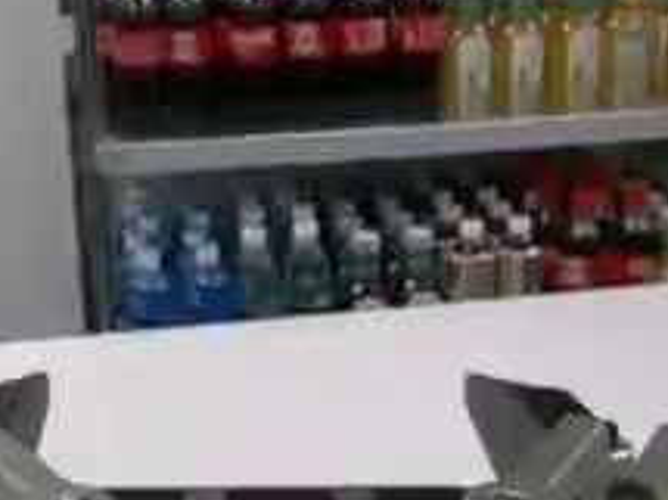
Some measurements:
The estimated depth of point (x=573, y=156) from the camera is 1.56 meters.
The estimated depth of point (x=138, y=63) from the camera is 1.25 meters.
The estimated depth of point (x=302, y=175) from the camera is 1.55 meters.
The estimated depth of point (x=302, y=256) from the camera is 1.36 meters.
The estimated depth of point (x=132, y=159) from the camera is 1.26 meters.
